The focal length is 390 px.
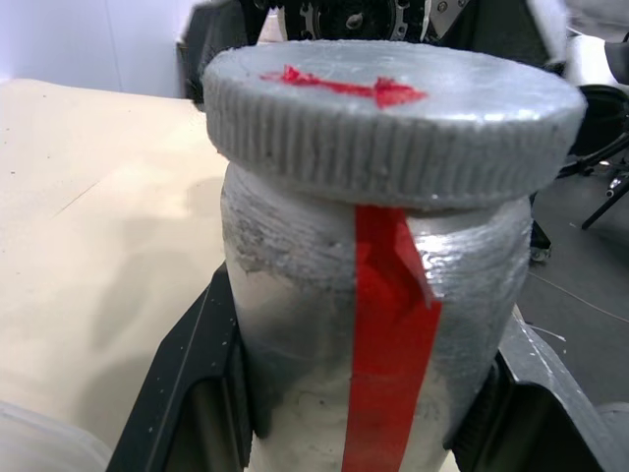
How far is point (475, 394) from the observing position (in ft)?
0.20

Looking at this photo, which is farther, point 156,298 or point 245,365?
point 156,298

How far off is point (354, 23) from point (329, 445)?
0.14 metres

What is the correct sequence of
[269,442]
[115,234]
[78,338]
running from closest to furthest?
[269,442] → [78,338] → [115,234]

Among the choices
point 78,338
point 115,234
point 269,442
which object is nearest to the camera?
point 269,442

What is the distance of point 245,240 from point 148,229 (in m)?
0.31

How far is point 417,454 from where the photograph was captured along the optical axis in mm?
64

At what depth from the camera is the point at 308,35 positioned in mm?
145

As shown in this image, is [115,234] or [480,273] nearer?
[480,273]

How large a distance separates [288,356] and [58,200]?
15.68 inches

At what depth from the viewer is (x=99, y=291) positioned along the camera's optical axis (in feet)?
0.89

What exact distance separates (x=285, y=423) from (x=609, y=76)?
1.011ft

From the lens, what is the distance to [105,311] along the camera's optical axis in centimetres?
25.6

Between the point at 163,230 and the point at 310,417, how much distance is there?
12.06 inches

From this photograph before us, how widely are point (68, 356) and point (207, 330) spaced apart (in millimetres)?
213

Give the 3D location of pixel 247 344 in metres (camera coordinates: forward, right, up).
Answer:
(0.062, -0.011, -0.017)

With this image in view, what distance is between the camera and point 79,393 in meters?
0.21

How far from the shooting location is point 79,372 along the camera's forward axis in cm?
21.7

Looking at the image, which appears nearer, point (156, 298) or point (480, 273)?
point (480, 273)

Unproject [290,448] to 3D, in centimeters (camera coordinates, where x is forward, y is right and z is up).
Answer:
(6.6, -0.4, -3.7)

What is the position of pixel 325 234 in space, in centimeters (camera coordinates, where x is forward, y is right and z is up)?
(5.4, 0.2, 0.0)

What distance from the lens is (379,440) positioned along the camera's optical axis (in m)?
0.06

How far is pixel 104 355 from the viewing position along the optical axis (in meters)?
0.23
